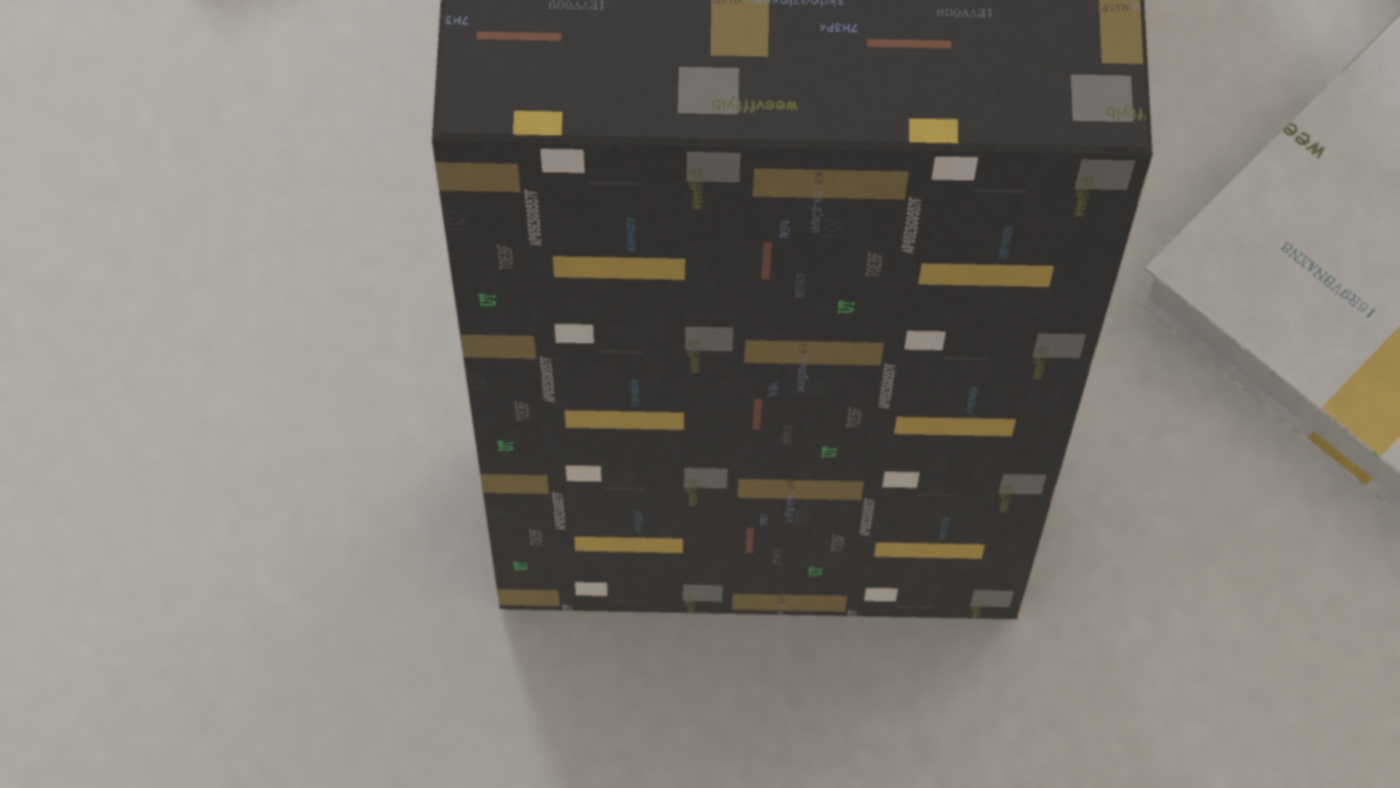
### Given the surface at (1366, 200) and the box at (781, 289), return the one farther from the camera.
surface at (1366, 200)

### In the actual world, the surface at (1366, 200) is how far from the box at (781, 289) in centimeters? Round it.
18

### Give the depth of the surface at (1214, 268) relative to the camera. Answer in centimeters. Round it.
57

